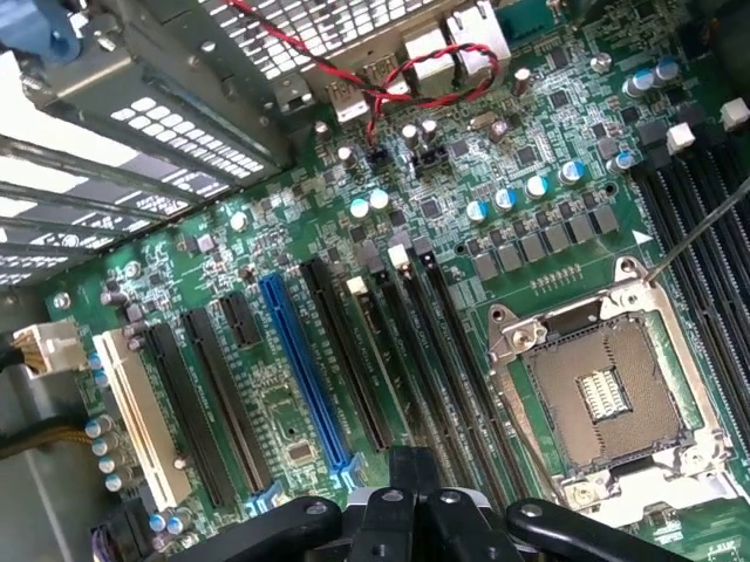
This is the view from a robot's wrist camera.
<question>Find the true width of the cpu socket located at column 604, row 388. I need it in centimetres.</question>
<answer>7.8 cm.</answer>
